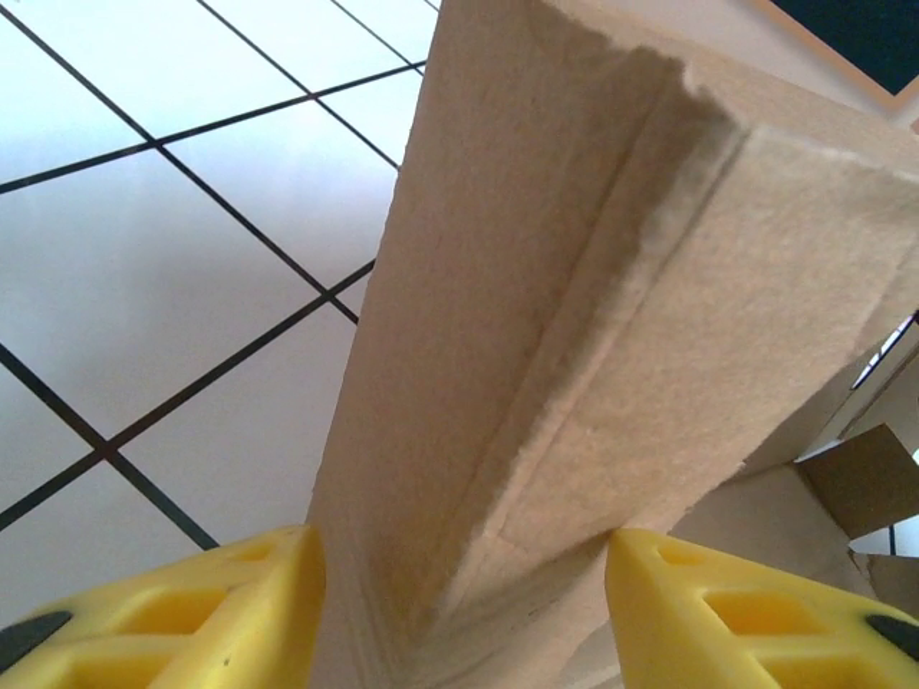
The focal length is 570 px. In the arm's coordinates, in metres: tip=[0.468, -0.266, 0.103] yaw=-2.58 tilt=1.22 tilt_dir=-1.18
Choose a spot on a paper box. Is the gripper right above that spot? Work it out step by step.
Paper box: pixel (575, 315)
Going straight down, the gripper lands at: (465, 554)
Gap right in the image ≈ -0.014 m, ignoring height (the point only appears right of the landing spot because of the viewpoint)
Gap up in the image ≈ 0.002 m
Image right, in the arm's axes = (cos(yaw), sin(yaw)) = (cos(-2.58), sin(-2.58)) = (-0.846, -0.533)
Image up, in the arm's axes = (-sin(yaw), cos(yaw)) = (0.533, -0.846)
Move = gap right × image right + gap up × image up = -0.014 × (-0.846, -0.533) + 0.002 × (0.533, -0.846) = (0.013, 0.006) m
New position = tip + move = (0.468, -0.266) + (0.013, 0.006) = (0.481, -0.260) m
Length of the move = √(0.013² + 0.006²) = 0.014 m
Lined up (within 0.02 m)? 0.014 < 0.02, so yes
